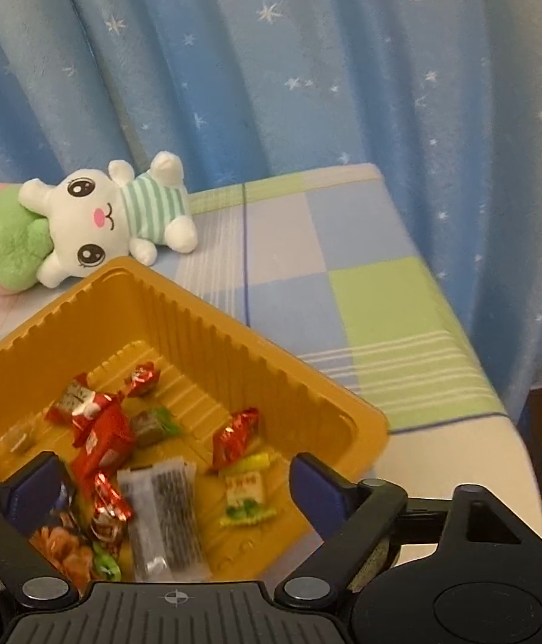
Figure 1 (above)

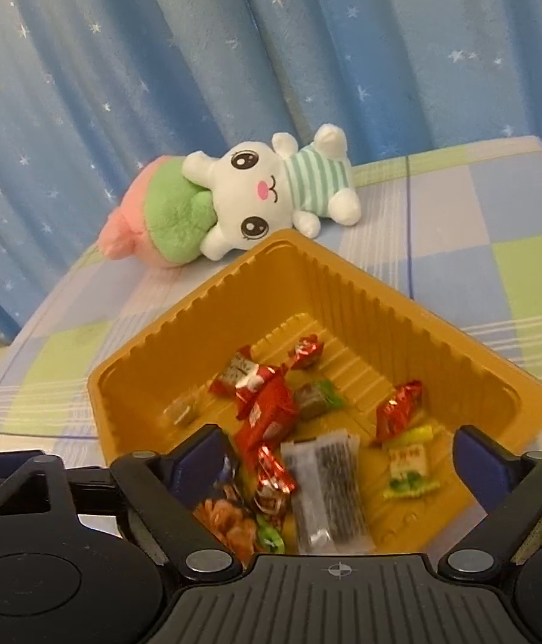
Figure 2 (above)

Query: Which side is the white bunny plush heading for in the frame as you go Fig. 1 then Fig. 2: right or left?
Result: Right.
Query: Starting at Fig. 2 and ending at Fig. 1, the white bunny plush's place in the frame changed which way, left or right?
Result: Left.
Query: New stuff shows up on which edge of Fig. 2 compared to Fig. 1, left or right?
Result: Left.
